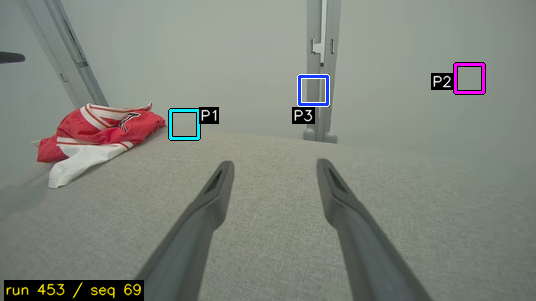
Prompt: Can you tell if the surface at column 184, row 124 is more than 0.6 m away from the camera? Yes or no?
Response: yes

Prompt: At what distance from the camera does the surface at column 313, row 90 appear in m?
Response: 0.616 m

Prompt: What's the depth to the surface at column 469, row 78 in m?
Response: 0.456 m

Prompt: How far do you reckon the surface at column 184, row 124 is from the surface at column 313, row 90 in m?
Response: 0.560 m

